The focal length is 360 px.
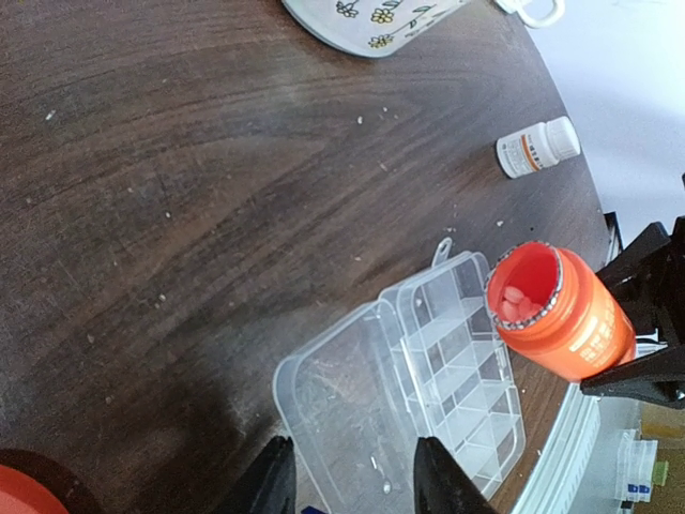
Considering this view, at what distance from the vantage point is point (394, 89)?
0.597ft

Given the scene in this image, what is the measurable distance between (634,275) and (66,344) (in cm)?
26.0

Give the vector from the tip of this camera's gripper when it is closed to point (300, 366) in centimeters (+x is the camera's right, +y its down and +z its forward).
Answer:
(-1.9, -1.8, 2.9)

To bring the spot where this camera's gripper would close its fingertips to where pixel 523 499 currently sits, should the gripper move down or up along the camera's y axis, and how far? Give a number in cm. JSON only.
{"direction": "down", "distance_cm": 12.4}

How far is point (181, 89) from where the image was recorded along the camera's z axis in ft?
0.36

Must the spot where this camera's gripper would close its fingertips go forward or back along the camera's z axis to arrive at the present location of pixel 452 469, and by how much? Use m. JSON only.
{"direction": "back", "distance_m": 0.021}

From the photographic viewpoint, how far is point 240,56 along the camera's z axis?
12.5 cm

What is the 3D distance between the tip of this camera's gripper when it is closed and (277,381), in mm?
38

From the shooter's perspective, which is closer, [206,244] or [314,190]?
[206,244]

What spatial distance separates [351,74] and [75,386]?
174mm

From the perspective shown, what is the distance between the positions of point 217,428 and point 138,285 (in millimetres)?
51

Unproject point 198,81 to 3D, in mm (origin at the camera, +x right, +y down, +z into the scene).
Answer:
(-57, -69, 113)

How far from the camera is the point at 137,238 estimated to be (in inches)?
3.78

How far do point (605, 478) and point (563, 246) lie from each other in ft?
1.21

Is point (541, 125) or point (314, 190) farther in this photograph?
point (541, 125)

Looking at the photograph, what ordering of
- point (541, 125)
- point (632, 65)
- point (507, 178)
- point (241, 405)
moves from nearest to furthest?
point (241, 405) < point (541, 125) < point (507, 178) < point (632, 65)

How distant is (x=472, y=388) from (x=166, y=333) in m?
0.14

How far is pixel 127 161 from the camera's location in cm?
9.6

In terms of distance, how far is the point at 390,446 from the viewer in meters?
0.14

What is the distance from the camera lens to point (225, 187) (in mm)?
116

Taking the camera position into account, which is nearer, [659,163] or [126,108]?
[126,108]

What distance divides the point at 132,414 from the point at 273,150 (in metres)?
0.10

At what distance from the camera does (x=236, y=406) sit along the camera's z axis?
4.24 inches

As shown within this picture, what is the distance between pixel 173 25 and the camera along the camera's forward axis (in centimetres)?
10.8

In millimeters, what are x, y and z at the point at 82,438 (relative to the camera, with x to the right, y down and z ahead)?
(-77, 49, 76)

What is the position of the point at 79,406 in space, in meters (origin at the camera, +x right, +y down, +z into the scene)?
(-0.078, 0.039, 0.077)

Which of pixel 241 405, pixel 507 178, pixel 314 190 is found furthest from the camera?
pixel 507 178
